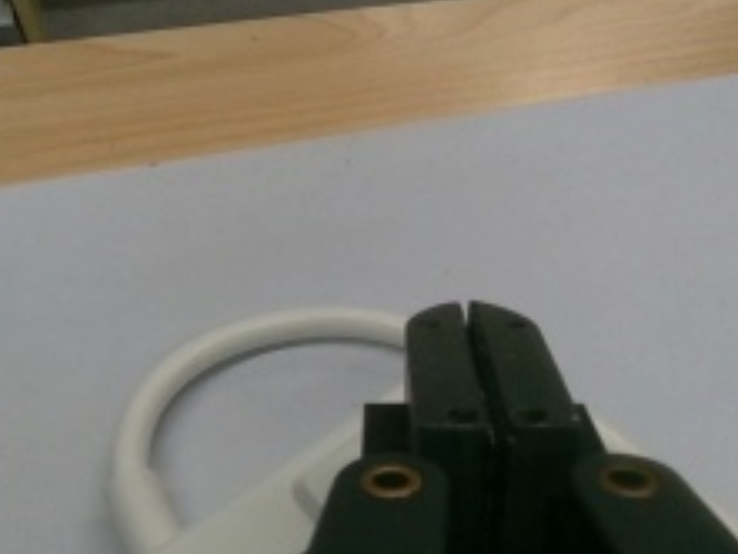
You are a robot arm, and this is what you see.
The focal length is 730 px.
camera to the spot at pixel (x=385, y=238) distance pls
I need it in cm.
Depth: 19.3 centimetres.
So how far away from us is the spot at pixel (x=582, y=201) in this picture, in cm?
Roughly 20.7 centimetres from the viewpoint.
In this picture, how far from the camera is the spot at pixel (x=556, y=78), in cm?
Maybe 27.8 centimetres.
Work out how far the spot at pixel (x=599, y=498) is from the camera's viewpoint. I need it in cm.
The depth is 6.7 centimetres.
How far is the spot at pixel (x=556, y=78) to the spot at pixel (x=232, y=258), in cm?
Around 15.7 centimetres.
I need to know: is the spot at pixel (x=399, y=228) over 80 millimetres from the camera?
Yes
